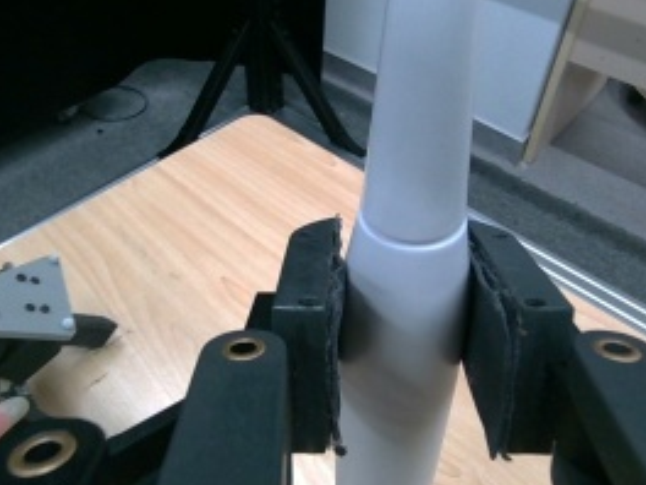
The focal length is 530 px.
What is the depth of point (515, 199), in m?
1.407
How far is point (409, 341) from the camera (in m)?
0.090
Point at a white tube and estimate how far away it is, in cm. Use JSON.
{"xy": [407, 246], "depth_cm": 8.3}
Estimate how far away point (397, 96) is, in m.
0.075
